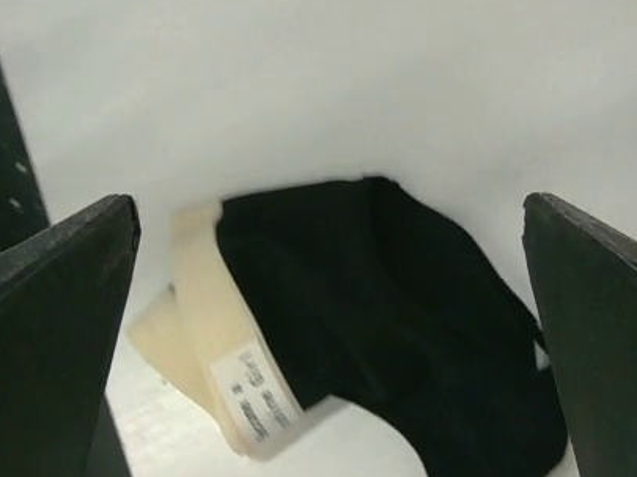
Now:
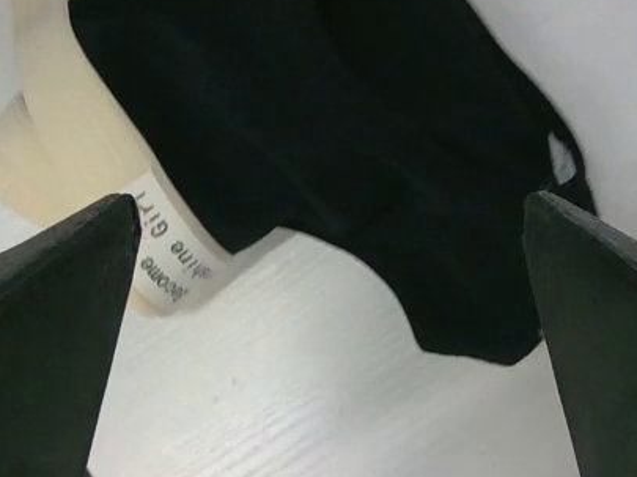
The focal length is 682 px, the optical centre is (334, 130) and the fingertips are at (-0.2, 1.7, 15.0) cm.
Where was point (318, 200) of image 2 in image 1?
[369, 369]
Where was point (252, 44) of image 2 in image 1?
[331, 261]
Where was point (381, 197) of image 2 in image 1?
[412, 376]
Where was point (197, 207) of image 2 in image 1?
[283, 366]
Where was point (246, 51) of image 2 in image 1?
[326, 264]
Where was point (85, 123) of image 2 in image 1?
[215, 303]
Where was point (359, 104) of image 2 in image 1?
[399, 306]
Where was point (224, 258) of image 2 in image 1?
[298, 412]
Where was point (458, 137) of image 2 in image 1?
[467, 335]
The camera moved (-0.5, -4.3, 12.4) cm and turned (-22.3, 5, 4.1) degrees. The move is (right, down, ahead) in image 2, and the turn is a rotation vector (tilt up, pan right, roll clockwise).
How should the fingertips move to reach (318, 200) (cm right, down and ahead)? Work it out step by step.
Same point in image 1: (369, 369)
Lens distortion: small
Corrected for the turn = (369, 369) rotated by (22.3, -5, -4.1) degrees = (315, 94)
Parallax in y = 94 - 200 = -106 px
Pixels from centre = 94 - 130 = -36 px
Depth = (focal length * move down - pixels from centre * move ahead) / parallax = (682 * (-4.3) - (-36) * 12.4) / (-106) = (-2932.6 - (-446.4)) / (-106) = -2486.2 / (-106) = 23.5 cm
Right of the camera = (x - centre x) * depth / focal length = (318 - 334) * 23.5 / 682 = -0.6 cm
Down from the camera = (y - centre y) * depth / focal length = (200 - 130) * 23.5 / 682 = 2.4 cm
Offset = (right, down, depth) - fingertips = (-0.6, 2.4, 23.5) - (-0.2, 1.7, 15.0) = (-0.4, 0.7, 8.5) cm
If I closed now, would that point be between the fingertips? no
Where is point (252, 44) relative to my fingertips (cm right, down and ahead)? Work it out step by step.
Same point in image 1: (331, 261)
Lens distortion: small
Corrected for the turn = (331, 261) rotated by (22.3, -5, -4.1) degrees = (270, -6)
Parallax in y = -6 - 44 = -50 px
Pixels from centre = -6 - 130 = -136 px
Depth = (focal length * move down - pixels from centre * move ahead) / parallax = (682 * (-4.3) - (-136) * 12.4) / (-50) = (-2932.6 - (-1686.4)) / (-50) = -1246.2 / (-50) = 24.9 cm
Right of the camera = (x - centre x) * depth / focal length = (252 - 334) * 24.9 / 682 = -3.0 cm
Down from the camera = (y - centre y) * depth / focal length = (44 - 130) * 24.9 / 682 = -3.1 cm
Offset = (right, down, depth) - fingertips = (-3.0, -3.1, 24.9) - (-0.2, 1.7, 15.0) = (-2.8, -4.8, 9.9) cm
If I closed now, would that point be between the fingertips? no
